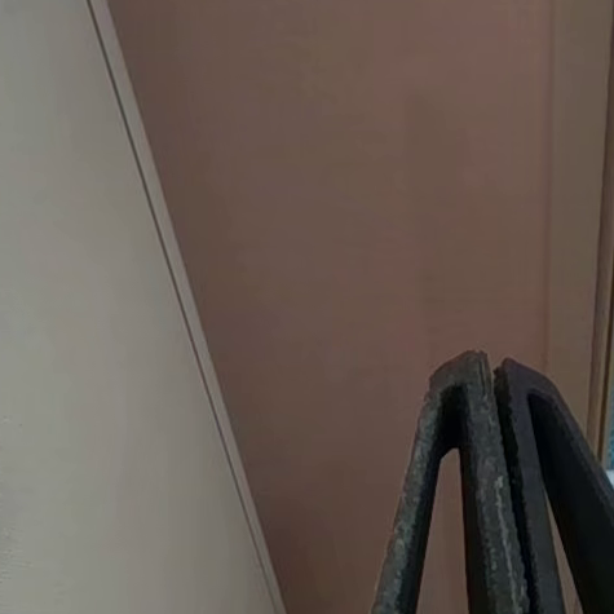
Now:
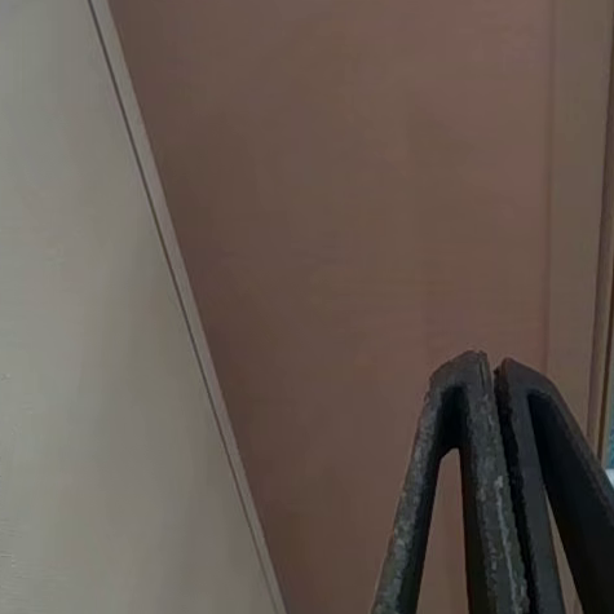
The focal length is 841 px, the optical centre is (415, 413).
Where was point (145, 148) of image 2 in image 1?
[145, 149]
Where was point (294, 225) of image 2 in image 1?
[293, 226]
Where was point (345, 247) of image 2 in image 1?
[345, 248]
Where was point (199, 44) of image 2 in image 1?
[199, 46]
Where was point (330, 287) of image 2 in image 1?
[330, 288]
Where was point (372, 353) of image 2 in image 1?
[372, 354]
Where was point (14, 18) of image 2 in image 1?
[14, 21]
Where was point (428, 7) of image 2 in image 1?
[427, 8]
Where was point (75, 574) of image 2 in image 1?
[75, 576]
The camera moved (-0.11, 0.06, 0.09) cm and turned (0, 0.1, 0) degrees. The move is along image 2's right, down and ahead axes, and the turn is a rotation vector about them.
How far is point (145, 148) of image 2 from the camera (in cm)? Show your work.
Match in image 1: (145, 149)
Lens distortion: small
Without the rotation = (145, 149) rotated by (0, -0.1, 0) degrees = (143, 149)
Shift in x = 143 - 145 = -2 px, too small to triangulate
Depth ~ 65.4 cm
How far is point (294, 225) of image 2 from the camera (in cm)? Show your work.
Match in image 1: (293, 226)
Lens distortion: small
Without the rotation = (293, 226) rotated by (0, -0.1, 0) degrees = (292, 226)
Shift in x = 292 - 294 = -2 px, too small to triangulate
Depth ~ 78.1 cm
